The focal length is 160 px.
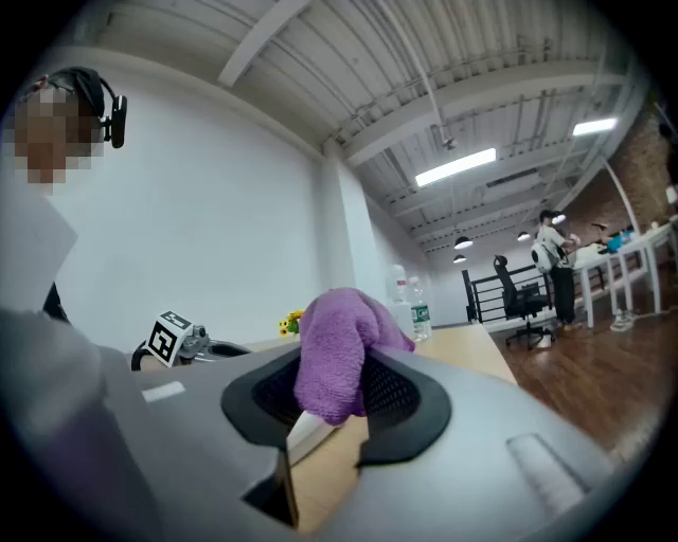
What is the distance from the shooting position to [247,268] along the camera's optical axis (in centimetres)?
88.0

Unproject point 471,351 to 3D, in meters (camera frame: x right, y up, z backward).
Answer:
(0.318, -0.207, -0.296)

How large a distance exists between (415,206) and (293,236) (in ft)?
10.096

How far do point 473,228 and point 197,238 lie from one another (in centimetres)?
628.3

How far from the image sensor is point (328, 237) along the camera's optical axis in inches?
59.96

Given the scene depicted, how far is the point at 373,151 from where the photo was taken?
5.739 ft

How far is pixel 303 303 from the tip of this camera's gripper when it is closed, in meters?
1.088

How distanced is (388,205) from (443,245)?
2.812m

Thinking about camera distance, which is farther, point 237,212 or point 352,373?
point 237,212

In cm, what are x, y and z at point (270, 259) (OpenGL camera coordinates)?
(-47.5, 4.9, -102.6)

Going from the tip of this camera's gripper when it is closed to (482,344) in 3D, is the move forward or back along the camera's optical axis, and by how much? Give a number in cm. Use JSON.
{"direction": "forward", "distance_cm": 20.6}

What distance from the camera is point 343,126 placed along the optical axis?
5.561 ft

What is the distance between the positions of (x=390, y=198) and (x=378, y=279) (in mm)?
2524

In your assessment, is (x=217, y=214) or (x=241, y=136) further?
(x=241, y=136)

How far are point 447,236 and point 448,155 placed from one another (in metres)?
3.341

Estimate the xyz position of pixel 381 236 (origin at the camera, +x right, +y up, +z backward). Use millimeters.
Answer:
(753, 563, -2858)

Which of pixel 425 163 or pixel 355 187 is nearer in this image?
pixel 355 187

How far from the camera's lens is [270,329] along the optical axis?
2.903 ft

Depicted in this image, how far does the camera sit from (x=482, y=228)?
13.249 feet

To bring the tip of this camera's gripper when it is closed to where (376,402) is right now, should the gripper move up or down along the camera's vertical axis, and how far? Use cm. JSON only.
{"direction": "down", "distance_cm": 2.8}

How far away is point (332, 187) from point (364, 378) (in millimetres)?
1788

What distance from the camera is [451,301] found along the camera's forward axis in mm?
4628

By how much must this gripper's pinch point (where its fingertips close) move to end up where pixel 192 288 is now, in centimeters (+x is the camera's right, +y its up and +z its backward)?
(-72.8, -5.3, -51.1)

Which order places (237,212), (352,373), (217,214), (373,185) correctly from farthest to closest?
(373,185), (237,212), (217,214), (352,373)

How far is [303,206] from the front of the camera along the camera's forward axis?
1411 millimetres

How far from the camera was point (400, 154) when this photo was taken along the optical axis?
224.5cm

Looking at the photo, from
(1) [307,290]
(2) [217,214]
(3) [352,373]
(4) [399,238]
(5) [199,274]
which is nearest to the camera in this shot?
(3) [352,373]
